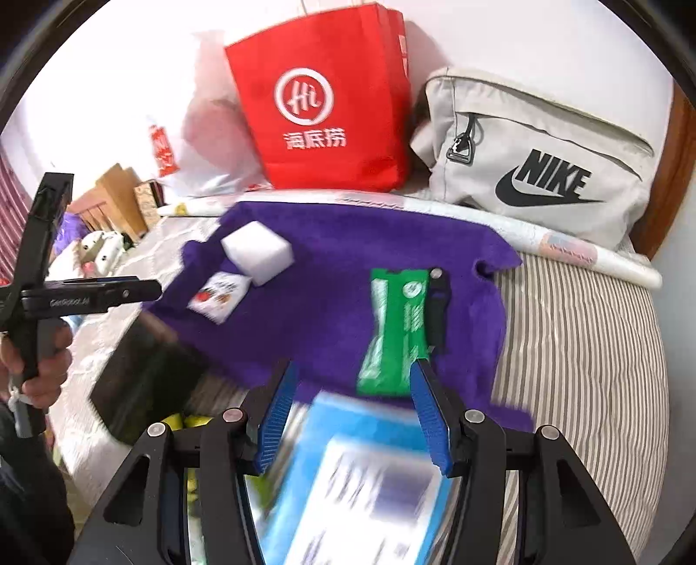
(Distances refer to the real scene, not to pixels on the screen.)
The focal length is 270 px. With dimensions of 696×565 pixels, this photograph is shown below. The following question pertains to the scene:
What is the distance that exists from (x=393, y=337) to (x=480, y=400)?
0.298ft

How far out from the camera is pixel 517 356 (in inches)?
7.91

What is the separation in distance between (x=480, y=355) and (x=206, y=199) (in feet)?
1.508

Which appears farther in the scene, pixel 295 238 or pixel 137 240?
pixel 137 240

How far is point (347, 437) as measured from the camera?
13.0 centimetres

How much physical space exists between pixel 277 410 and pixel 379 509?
3.22 inches

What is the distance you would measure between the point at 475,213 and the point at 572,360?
0.613 ft

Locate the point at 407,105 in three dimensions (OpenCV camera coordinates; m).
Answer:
(0.075, -0.261, 0.296)

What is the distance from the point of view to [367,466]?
4.67 inches

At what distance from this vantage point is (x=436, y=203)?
283mm

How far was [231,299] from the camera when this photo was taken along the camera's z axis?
273 millimetres

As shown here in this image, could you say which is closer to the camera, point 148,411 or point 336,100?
point 148,411

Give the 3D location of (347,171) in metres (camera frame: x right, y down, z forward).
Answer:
(-0.008, -0.174, 0.348)

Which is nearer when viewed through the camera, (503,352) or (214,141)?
(503,352)

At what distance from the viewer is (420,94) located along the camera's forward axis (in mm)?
287

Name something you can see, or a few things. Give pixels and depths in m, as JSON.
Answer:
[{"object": "blurred blue box", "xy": [361, 474], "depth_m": 0.116}, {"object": "grey Nike bag", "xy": [544, 161], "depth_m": 0.209}, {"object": "white sponge block", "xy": [257, 250], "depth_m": 0.276}, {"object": "green sachet", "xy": [394, 330], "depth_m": 0.221}, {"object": "white tomato-print packet", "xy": [218, 296], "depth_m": 0.276}]

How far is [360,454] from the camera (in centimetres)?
12.3

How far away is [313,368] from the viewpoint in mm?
217
